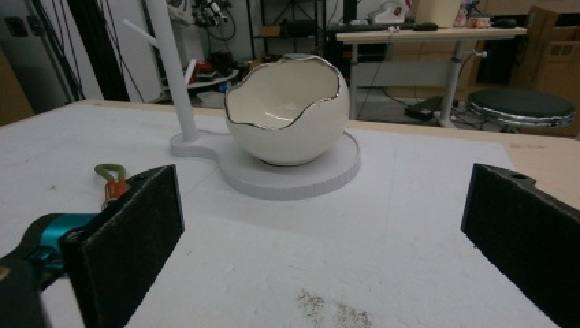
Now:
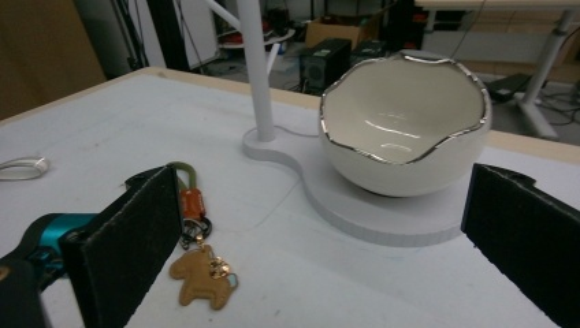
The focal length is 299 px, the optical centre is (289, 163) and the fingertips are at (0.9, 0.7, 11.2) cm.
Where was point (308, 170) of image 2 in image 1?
[223, 156]
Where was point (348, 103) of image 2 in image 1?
[252, 99]
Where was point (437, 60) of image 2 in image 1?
[307, 58]
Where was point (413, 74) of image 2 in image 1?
[294, 70]
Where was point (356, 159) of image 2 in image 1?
[251, 133]
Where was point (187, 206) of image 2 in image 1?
[113, 191]
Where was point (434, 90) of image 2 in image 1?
[311, 81]
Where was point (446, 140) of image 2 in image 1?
[311, 105]
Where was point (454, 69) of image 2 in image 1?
[321, 63]
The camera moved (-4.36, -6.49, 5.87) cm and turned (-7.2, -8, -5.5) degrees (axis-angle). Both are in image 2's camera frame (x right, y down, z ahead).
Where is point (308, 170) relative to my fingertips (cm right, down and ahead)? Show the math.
Match in image 1: (223, 156)
Lens distortion: small
Without the rotation = (223, 156) rotated by (7.2, 8, 5.5) degrees = (268, 114)
Disparity in y = 114 − 170 = -56 px
Pixels from centre = 114 − 163 = -49 px
Depth = (focal length × move down − pixels from centre × move ahead) ÷ disparity = (299 × (-6.49) − (-49) × 5.87) ÷ (-56) = (-1940.51 − (-287.63)) ÷ (-56) = -1652.88 ÷ (-56) = 29.5 cm
Right of the camera = (x − centre x) × depth ÷ focal length = (308 − 289) × 29.5 ÷ 299 = 1.9 cm
Down from the camera = (y − centre y) × depth ÷ focal length = (170 − 163) × 29.5 ÷ 299 = 0.7 cm
From the fingertips = (right, down, depth) − fingertips = (1.9, 0.7, 29.5) − (0.9, 0.7, 11.2) = (1.0, 0.0, 18.3) cm
Between the fingers? no
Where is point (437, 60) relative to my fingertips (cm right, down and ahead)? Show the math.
Match in image 1: (307, 58)
Lens distortion: small
Without the rotation = (307, 58) rotated by (7.2, 8, 5.5) degrees = (364, 15)
Disparity in x = 364 − 437 = -73 px
Pixels from centre = 364 − 289 = 75 px
Depth = (focal length × move right − pixels from centre × move ahead) ÷ disparity = (299 × (-4.36) − 75 × 5.87) ÷ (-73) = (-1303.64 − 440.25) ÷ (-73) = -1743.89 ÷ (-73) = 23.9 cm
Right of the camera = (x − centre x) × depth ÷ focal length = (437 − 289) × 23.9 ÷ 299 = 11.8 cm
Down from the camera = (y − centre y) × depth ÷ focal length = (60 − 163) × 23.9 ÷ 299 = -8.2 cm
From the fingertips = (right, down, depth) − fingertips = (11.8, -8.2, 23.9) − (0.9, 0.7, 11.2) = (10.9, -8.9, 12.7) cm
Between the fingers? no
